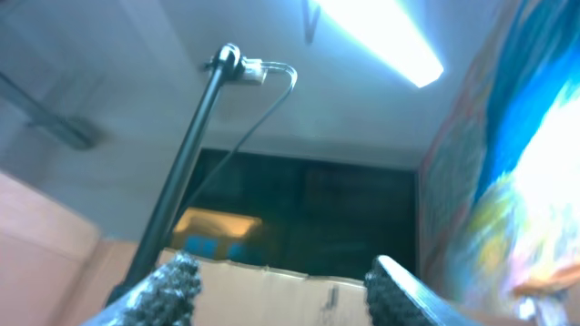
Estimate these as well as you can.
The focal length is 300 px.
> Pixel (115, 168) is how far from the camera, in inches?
157.9 in
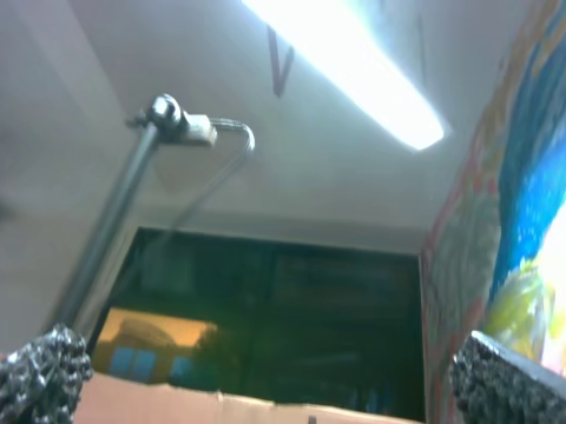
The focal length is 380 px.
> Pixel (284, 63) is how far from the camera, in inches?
93.9 in
